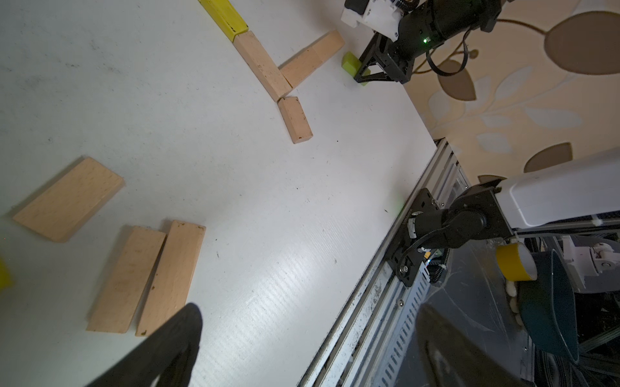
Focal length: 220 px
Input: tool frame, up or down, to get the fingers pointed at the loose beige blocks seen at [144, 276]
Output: Down
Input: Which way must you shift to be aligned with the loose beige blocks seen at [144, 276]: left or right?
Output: Left
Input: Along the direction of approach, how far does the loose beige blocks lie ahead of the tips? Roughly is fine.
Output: 0.07 meters
